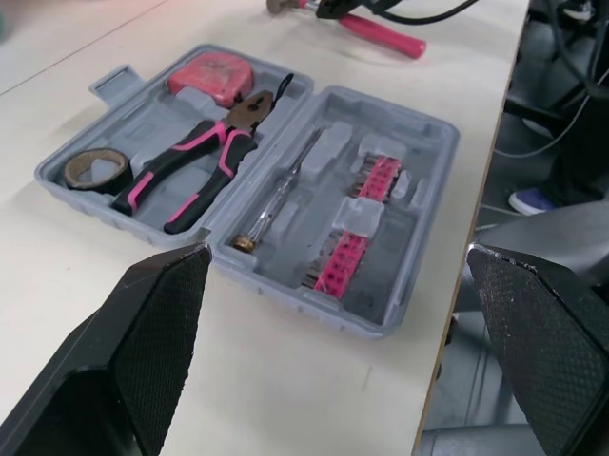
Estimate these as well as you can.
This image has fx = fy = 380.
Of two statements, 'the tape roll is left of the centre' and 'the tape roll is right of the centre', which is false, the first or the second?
The second.
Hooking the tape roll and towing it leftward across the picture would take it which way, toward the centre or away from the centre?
Away from the centre.
